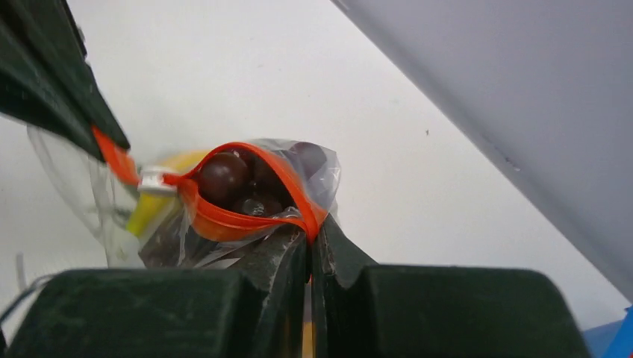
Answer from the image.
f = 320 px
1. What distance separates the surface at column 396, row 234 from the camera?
18.2 inches
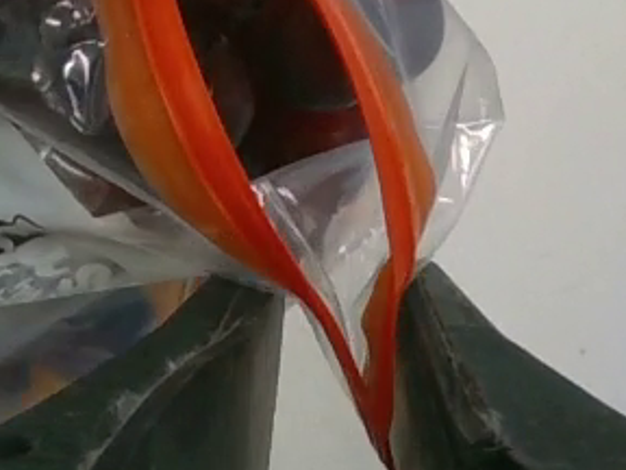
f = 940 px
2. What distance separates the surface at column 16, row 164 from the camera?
5.8 inches
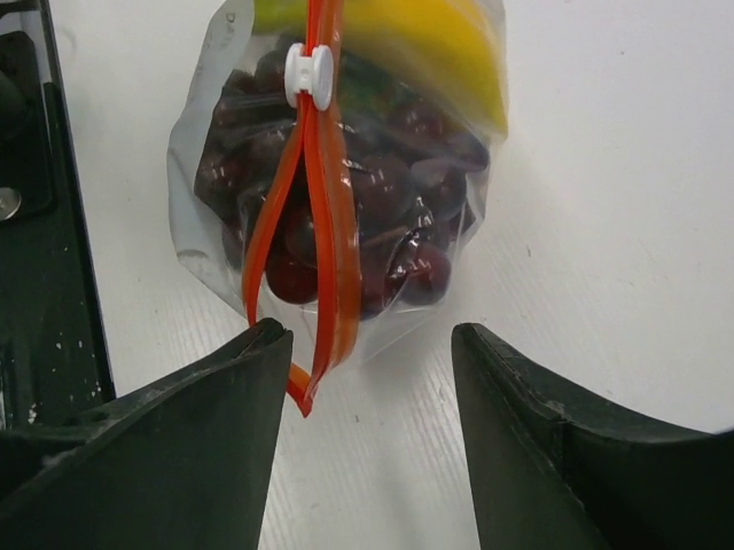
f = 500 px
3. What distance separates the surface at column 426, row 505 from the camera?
11.7 inches
